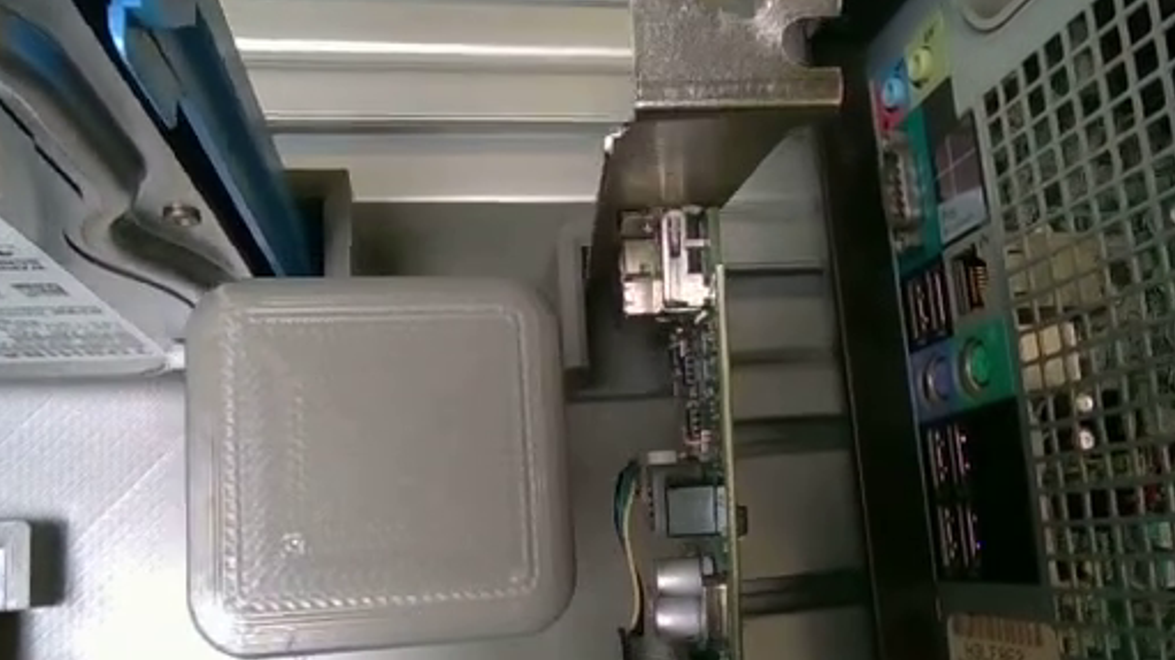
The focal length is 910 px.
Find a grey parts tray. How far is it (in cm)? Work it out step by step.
Position in the image: (375, 465)
Opposite edges: (190, 470), (565, 459)
Size in pixels = √((565 - 190)² + (470 - 459)²) = 375 px
Real size ≈ 2.7 cm
Depth = focal length × real size / size in pixels = 910 × 2.7 / 375 = 6.6 cm
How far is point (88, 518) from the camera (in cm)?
19.0
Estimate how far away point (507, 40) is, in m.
0.229
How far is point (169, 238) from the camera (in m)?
0.123
